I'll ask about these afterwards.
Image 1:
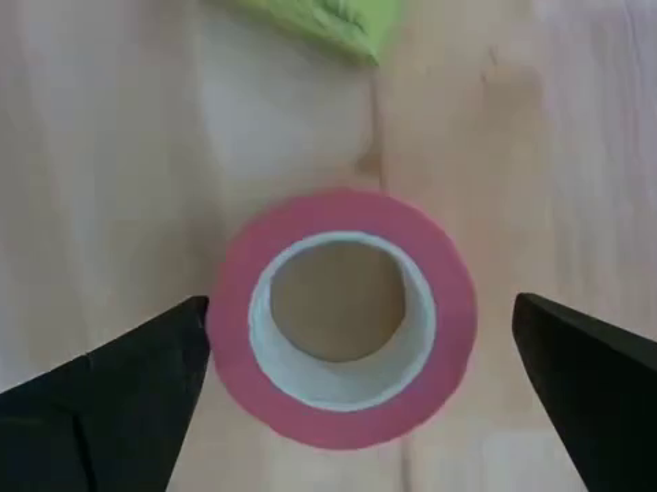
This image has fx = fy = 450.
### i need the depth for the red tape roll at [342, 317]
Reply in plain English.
12.8 cm from the camera.

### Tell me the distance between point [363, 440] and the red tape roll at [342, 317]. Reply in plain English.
They're about 3.4 cm apart.

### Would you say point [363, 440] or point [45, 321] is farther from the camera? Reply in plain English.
Farther: point [45, 321]

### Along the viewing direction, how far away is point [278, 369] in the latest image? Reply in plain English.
Approximately 10.8 cm.

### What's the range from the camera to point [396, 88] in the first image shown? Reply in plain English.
About 11.9 cm from the camera.

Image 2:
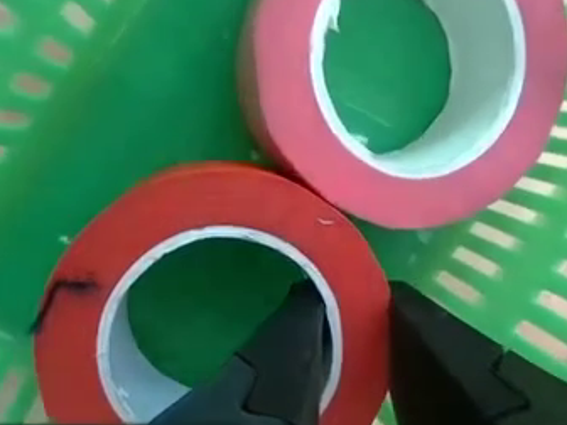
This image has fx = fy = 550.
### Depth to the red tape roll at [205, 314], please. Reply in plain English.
Roughly 12.5 cm.

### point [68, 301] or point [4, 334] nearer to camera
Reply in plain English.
It's point [68, 301].

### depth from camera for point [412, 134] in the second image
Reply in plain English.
Roughly 12.6 cm.

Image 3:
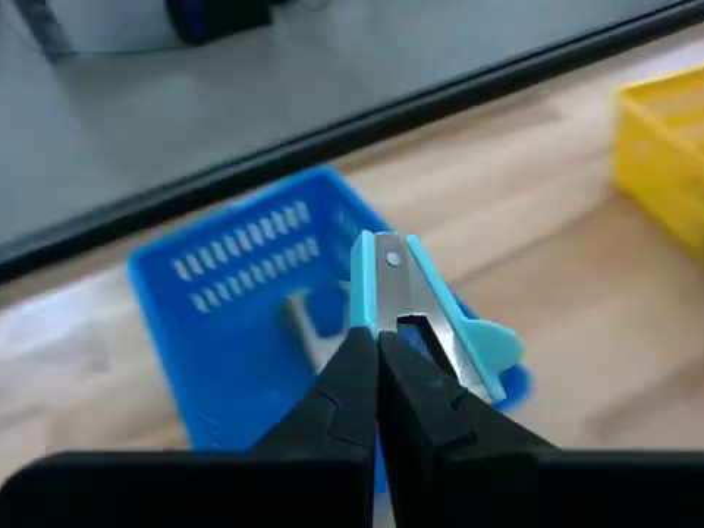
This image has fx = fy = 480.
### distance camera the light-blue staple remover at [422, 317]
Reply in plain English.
It's 13.5 cm away.

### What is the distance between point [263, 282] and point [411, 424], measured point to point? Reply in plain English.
approx 25.3 cm

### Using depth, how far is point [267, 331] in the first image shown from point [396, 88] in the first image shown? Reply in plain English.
~7.3 cm

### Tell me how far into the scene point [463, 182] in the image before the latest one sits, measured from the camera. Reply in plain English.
10.6 cm or so.

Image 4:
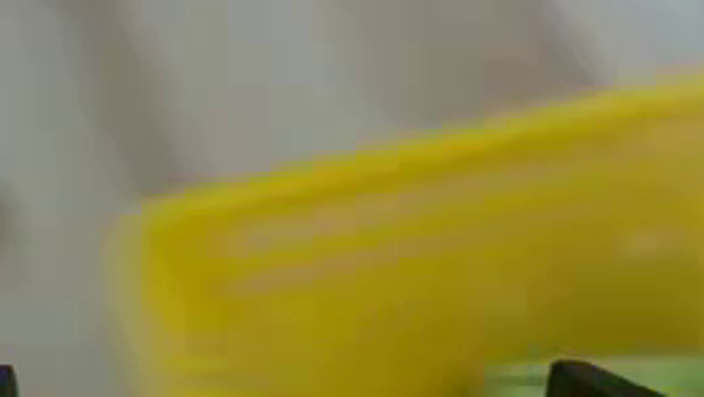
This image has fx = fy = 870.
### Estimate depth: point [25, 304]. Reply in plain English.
It's 18.9 cm away.

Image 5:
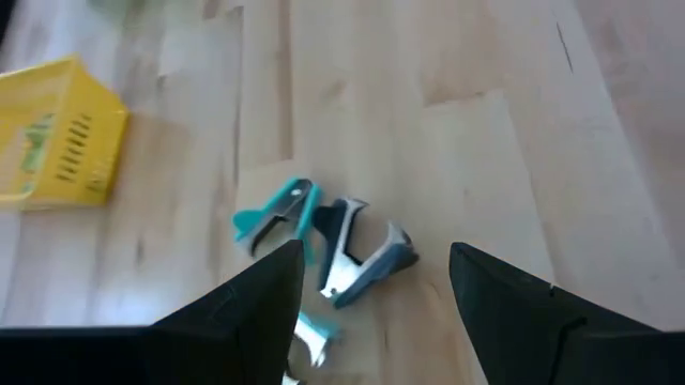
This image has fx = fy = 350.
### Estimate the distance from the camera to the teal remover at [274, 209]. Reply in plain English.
Somewhere near 21.4 cm.

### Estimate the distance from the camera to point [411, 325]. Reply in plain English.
17.9 cm or so.

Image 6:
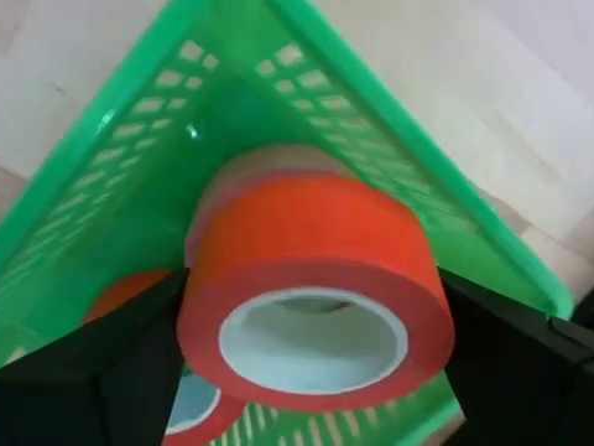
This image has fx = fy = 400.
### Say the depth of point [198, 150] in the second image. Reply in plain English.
12.0 cm or so.

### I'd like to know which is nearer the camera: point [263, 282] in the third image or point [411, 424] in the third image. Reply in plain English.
I'd say point [411, 424] in the third image.

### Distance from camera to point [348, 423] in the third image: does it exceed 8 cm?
No.

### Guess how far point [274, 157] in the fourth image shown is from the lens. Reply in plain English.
20.7 cm from the camera.

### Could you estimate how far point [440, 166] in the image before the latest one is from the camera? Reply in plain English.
Estimated at 19.9 cm.

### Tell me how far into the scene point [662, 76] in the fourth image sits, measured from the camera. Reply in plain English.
22.5 cm.

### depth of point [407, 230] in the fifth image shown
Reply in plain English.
Point [407, 230] in the fifth image shown sits about 19.3 cm away.

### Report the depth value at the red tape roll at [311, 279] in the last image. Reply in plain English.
7.5 cm from the camera.

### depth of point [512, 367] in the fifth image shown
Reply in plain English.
Somewhere near 7.3 cm.

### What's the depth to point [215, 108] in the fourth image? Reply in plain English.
Point [215, 108] in the fourth image sits about 20.9 cm away.

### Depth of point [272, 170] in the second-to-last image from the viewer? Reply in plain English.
23.5 cm from the camera.

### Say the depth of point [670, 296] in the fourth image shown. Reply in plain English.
20.5 cm, roughly.

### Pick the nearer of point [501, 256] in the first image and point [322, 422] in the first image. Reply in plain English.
That would be point [322, 422] in the first image.

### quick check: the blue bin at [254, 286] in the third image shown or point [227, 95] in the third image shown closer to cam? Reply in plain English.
Going with the blue bin at [254, 286] in the third image shown.

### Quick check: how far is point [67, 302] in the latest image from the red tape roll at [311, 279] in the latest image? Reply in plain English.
Best guess: 10.7 cm.

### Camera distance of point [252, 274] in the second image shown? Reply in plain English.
Around 12.3 cm.

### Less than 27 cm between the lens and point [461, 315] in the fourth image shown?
Yes.

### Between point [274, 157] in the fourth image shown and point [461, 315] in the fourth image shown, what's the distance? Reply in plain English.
approx 5.6 cm

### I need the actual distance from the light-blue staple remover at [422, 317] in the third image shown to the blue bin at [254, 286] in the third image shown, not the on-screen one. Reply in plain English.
About 19.7 cm.

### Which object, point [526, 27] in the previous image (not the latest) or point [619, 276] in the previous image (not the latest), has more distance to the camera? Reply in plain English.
Point [526, 27] in the previous image (not the latest), by depth.

